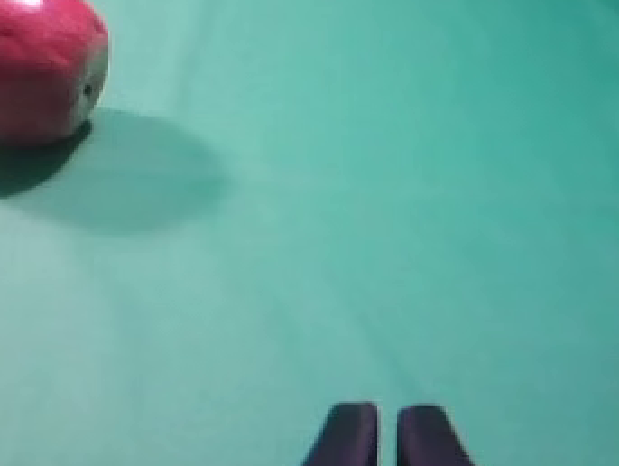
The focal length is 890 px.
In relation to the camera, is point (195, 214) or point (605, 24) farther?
point (605, 24)

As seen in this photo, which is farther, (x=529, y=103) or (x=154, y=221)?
(x=529, y=103)

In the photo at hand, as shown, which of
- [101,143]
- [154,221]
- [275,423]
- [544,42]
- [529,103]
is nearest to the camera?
[275,423]

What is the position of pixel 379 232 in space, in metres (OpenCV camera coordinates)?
(0.029, 0.000, 0.371)

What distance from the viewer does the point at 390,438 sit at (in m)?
0.29

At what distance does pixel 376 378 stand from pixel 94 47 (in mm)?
191

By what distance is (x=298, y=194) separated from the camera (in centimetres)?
39.0

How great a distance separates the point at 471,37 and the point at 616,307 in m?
0.23

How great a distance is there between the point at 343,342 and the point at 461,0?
0.31 meters

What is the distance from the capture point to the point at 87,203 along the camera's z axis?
38.2 cm

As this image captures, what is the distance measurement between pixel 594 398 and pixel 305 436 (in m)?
0.10

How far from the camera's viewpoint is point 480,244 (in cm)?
36.6

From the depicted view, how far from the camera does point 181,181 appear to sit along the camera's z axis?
0.40m

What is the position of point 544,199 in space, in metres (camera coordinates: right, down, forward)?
(0.105, -0.015, 0.392)

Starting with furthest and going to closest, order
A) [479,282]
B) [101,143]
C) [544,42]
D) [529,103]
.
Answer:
[544,42]
[529,103]
[101,143]
[479,282]

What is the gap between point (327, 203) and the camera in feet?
1.27

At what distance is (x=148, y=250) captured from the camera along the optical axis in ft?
1.18

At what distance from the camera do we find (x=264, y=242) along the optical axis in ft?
1.19

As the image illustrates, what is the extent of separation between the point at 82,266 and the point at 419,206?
0.14 meters

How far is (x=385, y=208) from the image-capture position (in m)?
0.38

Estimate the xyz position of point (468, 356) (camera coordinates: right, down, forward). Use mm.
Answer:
(57, 44, 317)

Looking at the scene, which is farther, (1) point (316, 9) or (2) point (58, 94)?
(1) point (316, 9)

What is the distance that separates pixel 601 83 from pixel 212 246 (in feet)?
0.80
